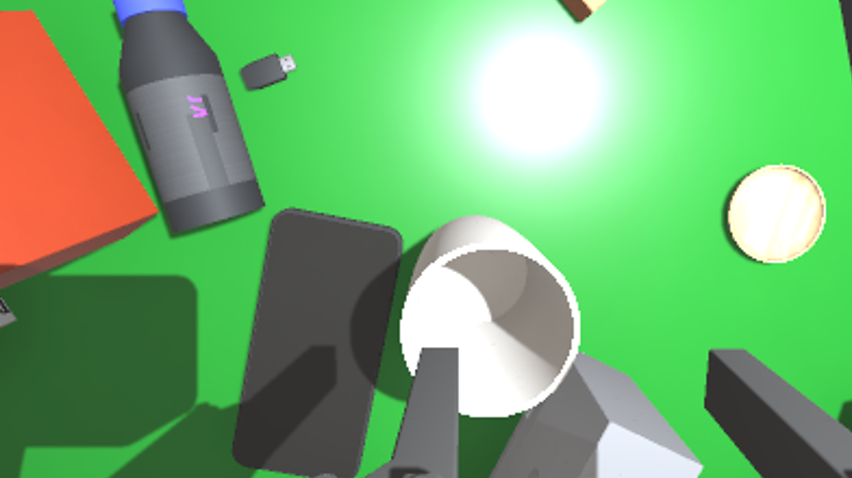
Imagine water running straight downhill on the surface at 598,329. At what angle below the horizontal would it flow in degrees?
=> 0°
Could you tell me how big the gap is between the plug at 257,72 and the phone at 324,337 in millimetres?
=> 66mm
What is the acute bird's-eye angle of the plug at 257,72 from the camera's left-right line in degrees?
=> 22°
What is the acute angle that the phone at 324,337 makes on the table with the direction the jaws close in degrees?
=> 79°
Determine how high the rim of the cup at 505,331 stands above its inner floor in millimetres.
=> 99mm
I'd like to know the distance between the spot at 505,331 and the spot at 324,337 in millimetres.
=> 101mm
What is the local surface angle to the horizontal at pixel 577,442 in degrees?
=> 90°
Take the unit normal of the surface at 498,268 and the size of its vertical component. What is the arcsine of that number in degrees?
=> 90°
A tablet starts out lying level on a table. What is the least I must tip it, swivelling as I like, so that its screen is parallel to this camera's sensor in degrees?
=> 10°
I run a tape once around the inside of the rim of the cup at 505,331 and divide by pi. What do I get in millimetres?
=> 64mm
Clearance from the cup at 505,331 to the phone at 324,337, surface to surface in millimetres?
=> 10mm
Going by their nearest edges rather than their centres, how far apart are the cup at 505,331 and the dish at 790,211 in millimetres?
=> 113mm
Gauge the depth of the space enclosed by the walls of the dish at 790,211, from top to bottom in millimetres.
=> 7mm
